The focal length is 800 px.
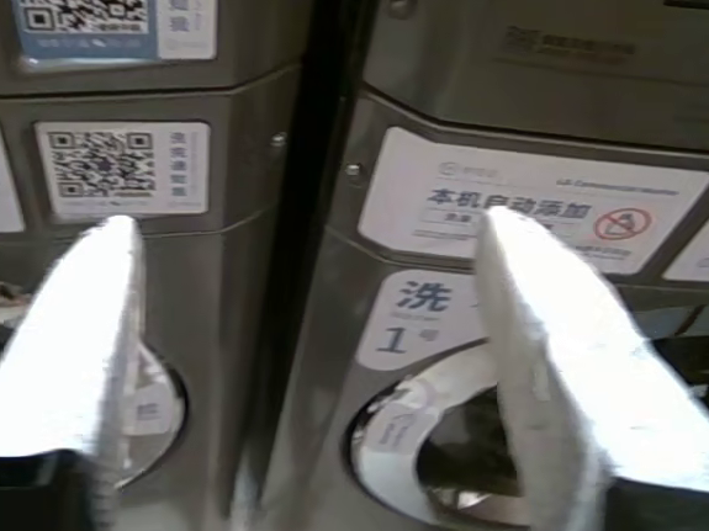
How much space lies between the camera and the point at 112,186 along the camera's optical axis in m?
0.509

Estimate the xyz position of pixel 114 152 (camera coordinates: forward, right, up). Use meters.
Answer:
(0.486, -0.148, 0.070)

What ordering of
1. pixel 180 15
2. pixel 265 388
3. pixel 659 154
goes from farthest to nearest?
pixel 265 388
pixel 659 154
pixel 180 15

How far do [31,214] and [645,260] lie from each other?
0.416 m

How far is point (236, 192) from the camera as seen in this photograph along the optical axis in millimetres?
543

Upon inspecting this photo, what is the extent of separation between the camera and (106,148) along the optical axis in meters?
0.480

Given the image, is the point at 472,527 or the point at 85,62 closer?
the point at 85,62

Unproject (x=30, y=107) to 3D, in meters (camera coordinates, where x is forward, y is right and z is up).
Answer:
(0.440, -0.183, 0.090)

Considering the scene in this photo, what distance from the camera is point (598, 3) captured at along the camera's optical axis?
40.3 centimetres

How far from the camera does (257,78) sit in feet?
1.516

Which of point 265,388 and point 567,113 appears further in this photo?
point 265,388

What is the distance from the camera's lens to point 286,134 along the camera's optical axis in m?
0.536

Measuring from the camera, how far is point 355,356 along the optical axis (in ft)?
2.289

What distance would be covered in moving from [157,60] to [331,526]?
807 millimetres

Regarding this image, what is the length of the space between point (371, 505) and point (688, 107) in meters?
0.675

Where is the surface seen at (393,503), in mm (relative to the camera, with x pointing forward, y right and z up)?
(982, 44, -283)

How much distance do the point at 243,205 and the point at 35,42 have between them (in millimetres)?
192

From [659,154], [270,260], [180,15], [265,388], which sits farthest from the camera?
[265,388]

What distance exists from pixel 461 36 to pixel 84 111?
21.2 centimetres

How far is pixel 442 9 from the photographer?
415 millimetres

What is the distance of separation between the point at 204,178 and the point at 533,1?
22.5cm

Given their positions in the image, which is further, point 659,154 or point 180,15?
point 659,154

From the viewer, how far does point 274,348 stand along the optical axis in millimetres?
828
